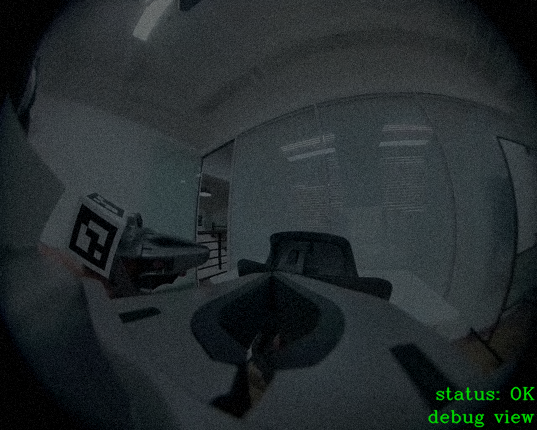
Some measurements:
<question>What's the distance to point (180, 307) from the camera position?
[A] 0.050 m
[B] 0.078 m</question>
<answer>[A] 0.050 m</answer>
